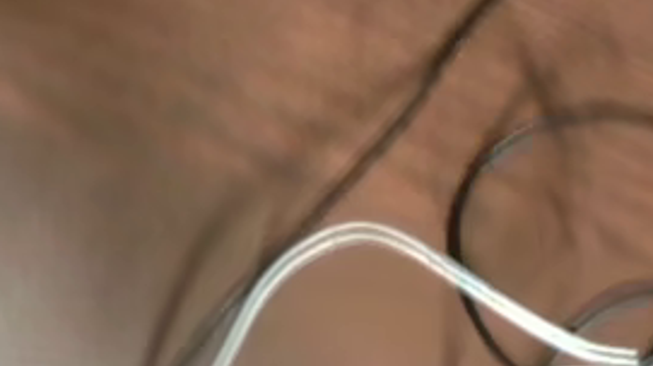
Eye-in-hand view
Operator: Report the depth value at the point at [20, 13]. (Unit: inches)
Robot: 10.2
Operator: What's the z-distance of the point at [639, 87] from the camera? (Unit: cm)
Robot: 37.2
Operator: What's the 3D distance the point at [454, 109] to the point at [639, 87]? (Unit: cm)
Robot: 10.3
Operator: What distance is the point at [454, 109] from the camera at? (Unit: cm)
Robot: 33.2
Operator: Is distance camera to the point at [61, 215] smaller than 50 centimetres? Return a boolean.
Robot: True
